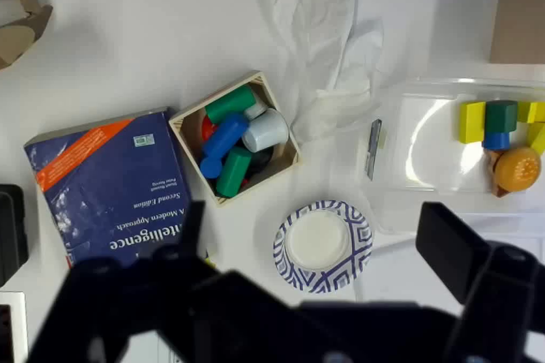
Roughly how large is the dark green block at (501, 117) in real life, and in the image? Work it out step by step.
Physical size ≈ 4.6 cm
Opposite edges: (501, 100), (501, 132)
Size in the image = 132 − 100 = 32 px
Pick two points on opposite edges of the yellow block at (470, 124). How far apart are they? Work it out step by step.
Physical size ≈ 5.9 cm
Opposite edges: (470, 142), (472, 102)
Size in the image = √((472 − 470)² + (142 − 102)²) = 40 px
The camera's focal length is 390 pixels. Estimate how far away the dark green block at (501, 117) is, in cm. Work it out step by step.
Distance from the camera = focal length × physical size / size in the image = 390 × 4.6 / 32 = 56.1 cm
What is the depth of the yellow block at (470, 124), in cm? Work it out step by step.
Distance from the camera = focal length × physical size / size in the image = 390 × 5.9 / 40 = 57.5 cm
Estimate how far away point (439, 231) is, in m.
0.14
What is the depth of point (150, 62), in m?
0.53
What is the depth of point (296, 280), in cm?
59.8
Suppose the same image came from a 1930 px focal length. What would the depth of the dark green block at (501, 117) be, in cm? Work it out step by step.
Distance from the camera = focal length × physical size / size in the image = 1930 × 4.6 / 32 = 277.4 cm
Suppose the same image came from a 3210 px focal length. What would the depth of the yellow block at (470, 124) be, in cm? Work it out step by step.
Distance from the camera = focal length × physical size / size in the image = 3210 × 5.9 / 40 = 473.5 cm
